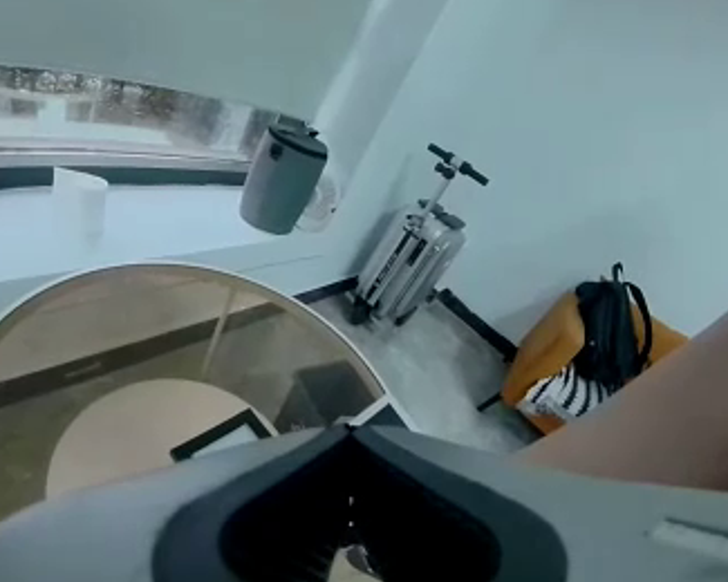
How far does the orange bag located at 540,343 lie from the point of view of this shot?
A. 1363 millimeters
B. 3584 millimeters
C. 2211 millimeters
A
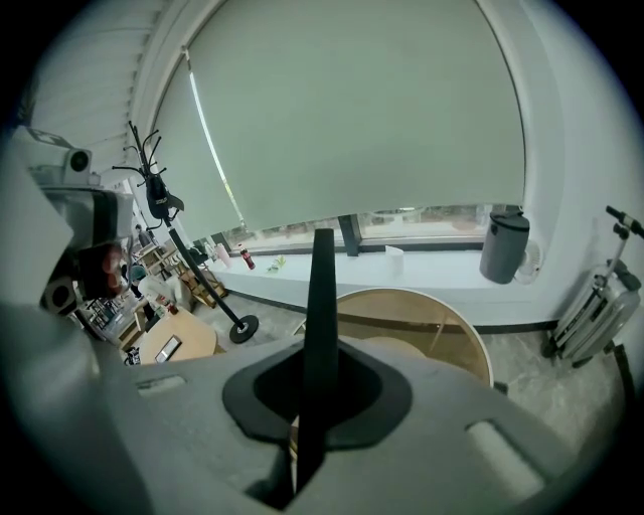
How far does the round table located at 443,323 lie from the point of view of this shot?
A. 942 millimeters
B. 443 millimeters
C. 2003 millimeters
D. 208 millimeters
B
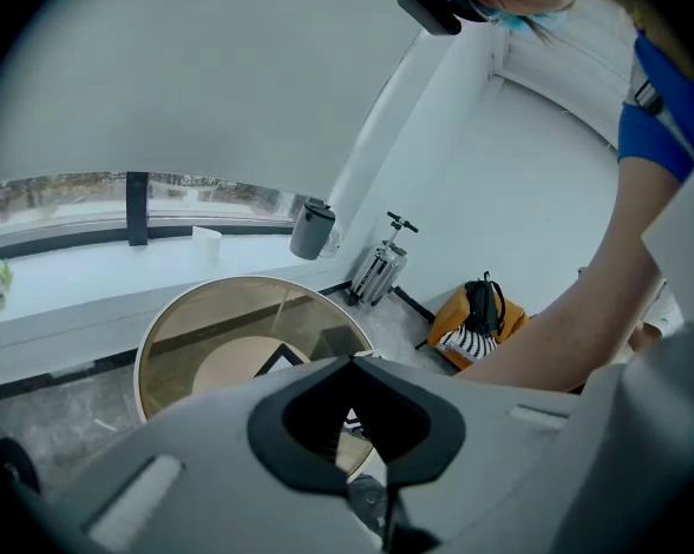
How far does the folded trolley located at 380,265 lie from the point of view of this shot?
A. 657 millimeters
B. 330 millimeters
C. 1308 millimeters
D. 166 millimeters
C
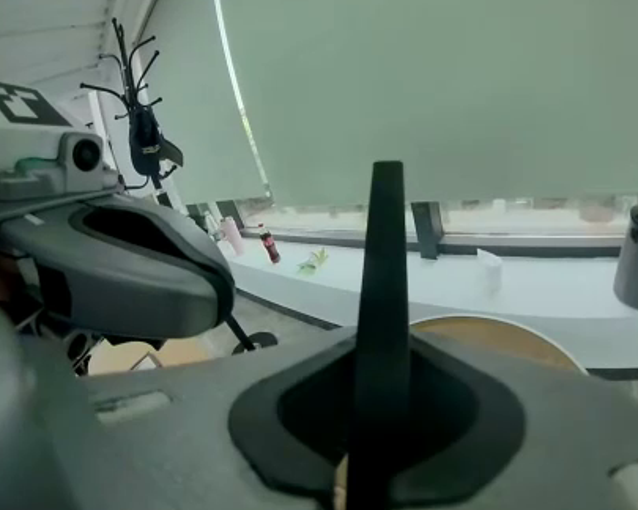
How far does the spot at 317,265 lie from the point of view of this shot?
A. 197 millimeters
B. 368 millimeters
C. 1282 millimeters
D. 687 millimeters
C
